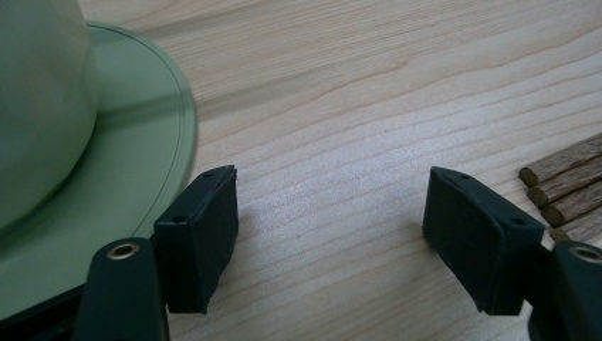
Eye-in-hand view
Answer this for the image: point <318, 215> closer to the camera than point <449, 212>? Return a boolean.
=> False
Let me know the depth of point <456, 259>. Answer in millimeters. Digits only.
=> 76
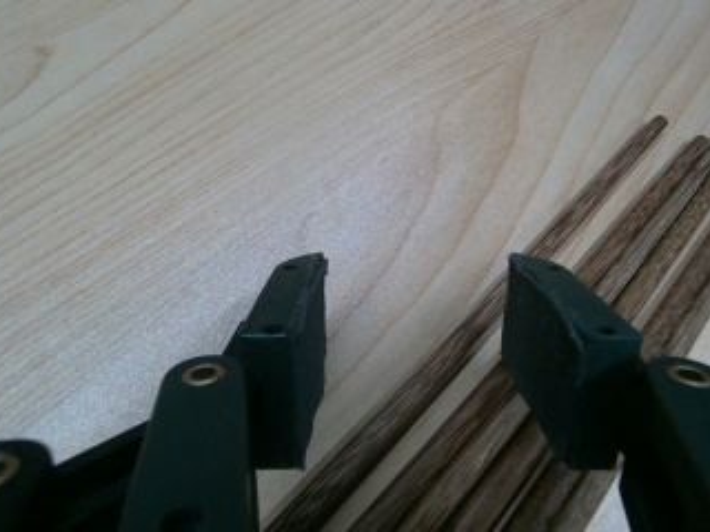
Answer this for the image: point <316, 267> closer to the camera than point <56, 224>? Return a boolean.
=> True
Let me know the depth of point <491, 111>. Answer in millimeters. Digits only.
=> 149
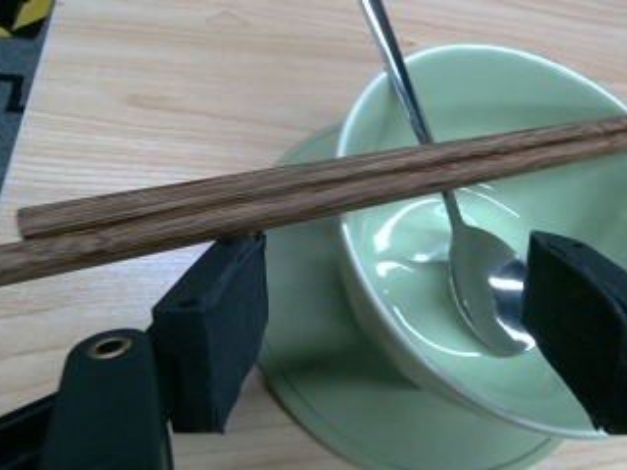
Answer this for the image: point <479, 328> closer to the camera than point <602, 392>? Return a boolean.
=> False
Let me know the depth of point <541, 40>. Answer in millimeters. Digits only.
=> 262
